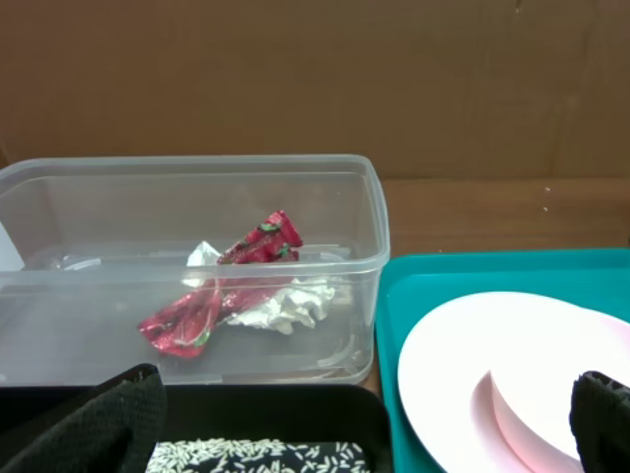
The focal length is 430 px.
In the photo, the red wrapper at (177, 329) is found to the left of the gripper.
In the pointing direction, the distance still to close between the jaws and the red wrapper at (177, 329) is 6 inches.
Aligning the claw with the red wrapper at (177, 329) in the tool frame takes 5 inches left and 4 inches down.
